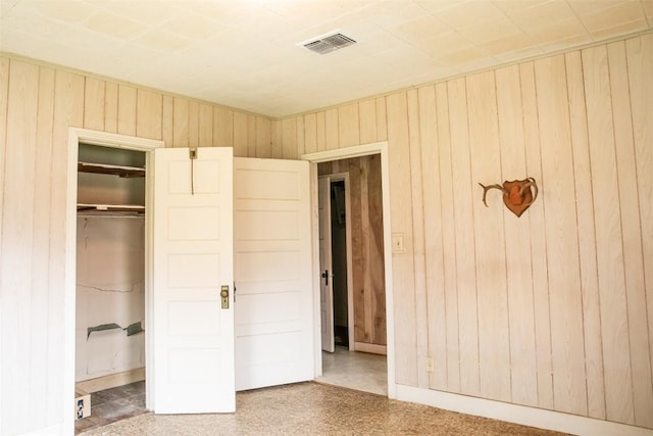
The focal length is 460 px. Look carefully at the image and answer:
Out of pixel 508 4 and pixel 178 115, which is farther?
pixel 178 115

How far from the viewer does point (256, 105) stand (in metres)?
4.49

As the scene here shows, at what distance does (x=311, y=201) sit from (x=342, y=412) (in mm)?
2035

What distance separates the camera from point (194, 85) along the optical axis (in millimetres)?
3863

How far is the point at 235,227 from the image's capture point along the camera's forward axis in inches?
169

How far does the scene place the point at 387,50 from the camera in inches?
126

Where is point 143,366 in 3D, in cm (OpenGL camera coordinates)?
(-190, -153, -480)

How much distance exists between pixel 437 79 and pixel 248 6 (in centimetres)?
182

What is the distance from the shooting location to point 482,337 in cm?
355

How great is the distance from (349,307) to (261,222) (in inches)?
81.9

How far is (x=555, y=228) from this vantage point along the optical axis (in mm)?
3260

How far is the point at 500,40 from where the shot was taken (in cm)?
307

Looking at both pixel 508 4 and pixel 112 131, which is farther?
pixel 112 131

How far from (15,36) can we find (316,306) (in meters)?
3.28

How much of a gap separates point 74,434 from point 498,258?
11.0ft

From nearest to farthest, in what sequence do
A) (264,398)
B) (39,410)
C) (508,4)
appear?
(508,4)
(39,410)
(264,398)

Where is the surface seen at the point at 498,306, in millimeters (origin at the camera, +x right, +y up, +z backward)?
(1293, -668, -3486)

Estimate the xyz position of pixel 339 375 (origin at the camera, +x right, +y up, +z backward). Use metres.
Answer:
(0.13, -1.61, -4.74)

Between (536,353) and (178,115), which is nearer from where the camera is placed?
(536,353)

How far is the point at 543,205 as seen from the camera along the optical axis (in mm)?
3311

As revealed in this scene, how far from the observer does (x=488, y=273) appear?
354 cm

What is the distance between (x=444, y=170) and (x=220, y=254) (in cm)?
195

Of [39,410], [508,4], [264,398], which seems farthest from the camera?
[264,398]
